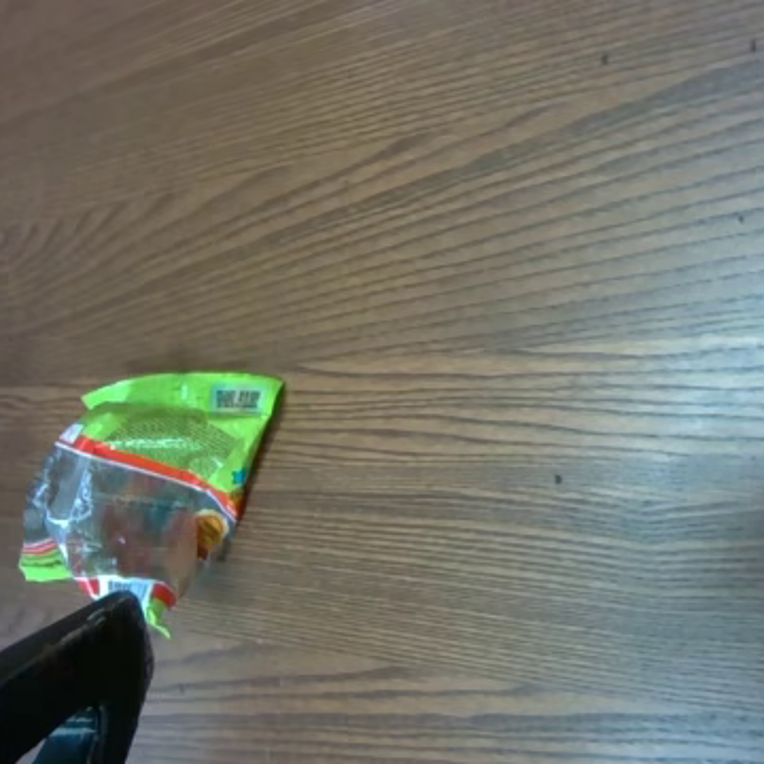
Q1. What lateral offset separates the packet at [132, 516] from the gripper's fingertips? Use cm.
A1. 18.9 centimetres to the left

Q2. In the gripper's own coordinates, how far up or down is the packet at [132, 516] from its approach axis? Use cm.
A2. 15.1 centimetres down

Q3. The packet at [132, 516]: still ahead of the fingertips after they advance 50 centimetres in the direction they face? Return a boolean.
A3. false

